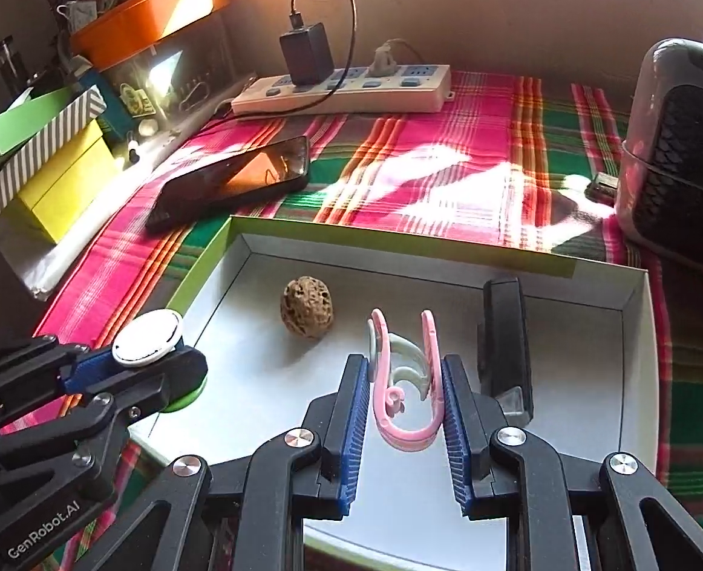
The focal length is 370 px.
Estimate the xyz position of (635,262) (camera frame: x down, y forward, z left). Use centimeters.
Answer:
(-1.3, 17.7, -17.0)

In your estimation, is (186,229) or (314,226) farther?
(186,229)

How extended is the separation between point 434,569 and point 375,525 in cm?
3.3

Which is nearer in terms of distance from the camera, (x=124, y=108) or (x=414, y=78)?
(x=414, y=78)

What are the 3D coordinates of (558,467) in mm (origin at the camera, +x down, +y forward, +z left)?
(39, 62, -42)

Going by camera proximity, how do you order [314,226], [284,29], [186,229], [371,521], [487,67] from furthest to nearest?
[284,29], [487,67], [186,229], [314,226], [371,521]

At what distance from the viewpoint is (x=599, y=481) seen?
5.9 cm

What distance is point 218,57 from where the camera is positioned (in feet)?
1.627

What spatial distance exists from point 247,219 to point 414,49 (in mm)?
360

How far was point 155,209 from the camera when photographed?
312 millimetres

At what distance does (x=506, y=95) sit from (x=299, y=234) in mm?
277

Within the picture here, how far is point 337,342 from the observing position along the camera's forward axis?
195mm

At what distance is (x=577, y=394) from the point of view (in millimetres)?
145

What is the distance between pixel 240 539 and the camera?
5.2 cm

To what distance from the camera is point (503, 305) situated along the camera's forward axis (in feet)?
0.510

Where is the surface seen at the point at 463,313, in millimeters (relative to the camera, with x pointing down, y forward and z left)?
(15, 187, -58)

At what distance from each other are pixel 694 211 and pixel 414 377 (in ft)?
0.573

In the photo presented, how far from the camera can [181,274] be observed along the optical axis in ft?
0.864

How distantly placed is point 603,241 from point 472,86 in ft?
0.822

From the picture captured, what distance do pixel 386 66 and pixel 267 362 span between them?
1.041ft

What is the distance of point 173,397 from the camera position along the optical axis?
0.133m

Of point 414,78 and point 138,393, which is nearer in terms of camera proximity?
point 138,393

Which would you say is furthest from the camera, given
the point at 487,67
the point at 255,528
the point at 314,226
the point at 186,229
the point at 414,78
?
the point at 487,67
